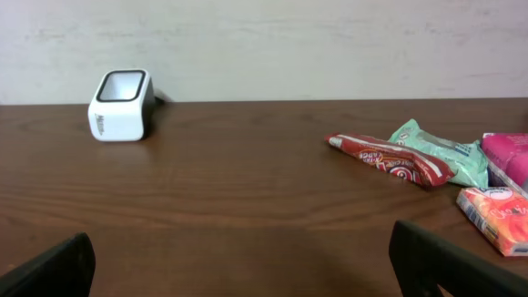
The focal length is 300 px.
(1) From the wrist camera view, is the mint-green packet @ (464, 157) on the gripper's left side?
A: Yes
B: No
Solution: B
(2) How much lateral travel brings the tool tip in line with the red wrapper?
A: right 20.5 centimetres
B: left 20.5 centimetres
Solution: A
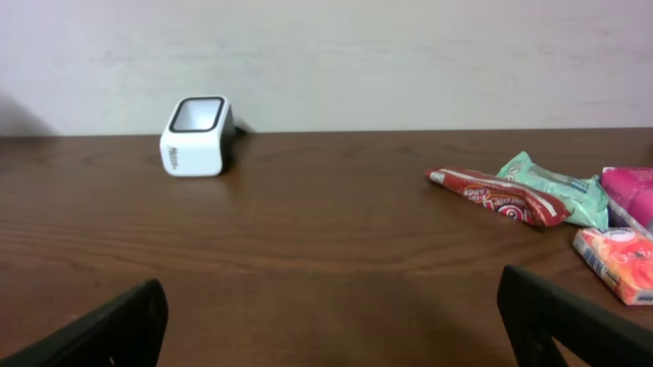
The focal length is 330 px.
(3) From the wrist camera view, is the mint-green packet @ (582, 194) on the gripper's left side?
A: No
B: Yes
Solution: A
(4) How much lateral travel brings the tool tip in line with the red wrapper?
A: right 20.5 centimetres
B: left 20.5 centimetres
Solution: A
